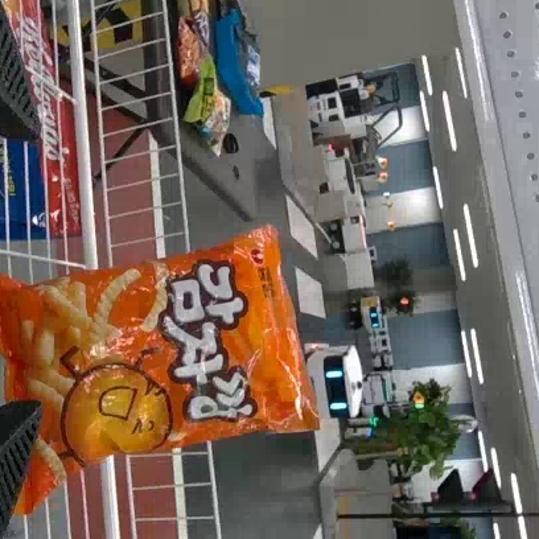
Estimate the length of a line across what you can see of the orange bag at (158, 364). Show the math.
True size ≈ 21.6 cm
Edge pixels: (6, 392), (298, 340)
Size in the image = sqrt((298 - 6)^2 + (392 - 340)^2) = 297 px
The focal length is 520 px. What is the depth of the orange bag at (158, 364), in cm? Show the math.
Distance from the camera = focal length * true size / size in the image = 520 * 21.6 / 297 = 37.8 cm
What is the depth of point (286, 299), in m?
0.43
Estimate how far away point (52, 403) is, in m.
0.34
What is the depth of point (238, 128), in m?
1.77
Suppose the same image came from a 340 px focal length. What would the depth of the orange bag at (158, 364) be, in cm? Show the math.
Distance from the camera = focal length * true size / size in the image = 340 * 21.6 / 297 = 24.7 cm
